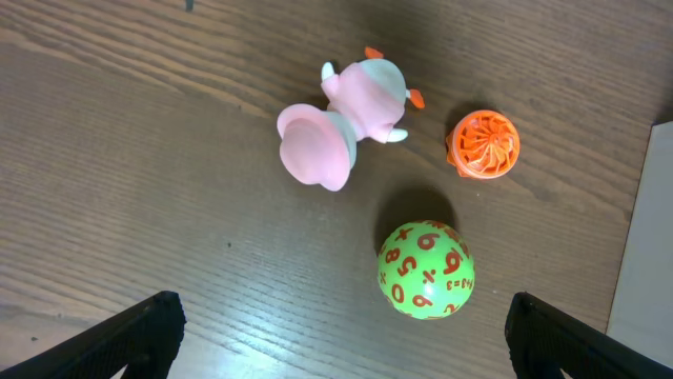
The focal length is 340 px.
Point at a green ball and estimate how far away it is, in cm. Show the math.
Location: (426, 261)
Edges: (424, 221), (428, 318)
Apparent span = √((428 − 424)² + (318 − 221)²) = 97 px
Real span ≈ 6.1 cm
Depth = focal length × real span ÷ apparent span = 340 × 6.1 ÷ 97 = 21.4 cm
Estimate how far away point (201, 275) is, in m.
0.262
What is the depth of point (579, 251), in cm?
28.1
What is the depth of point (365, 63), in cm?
23.9
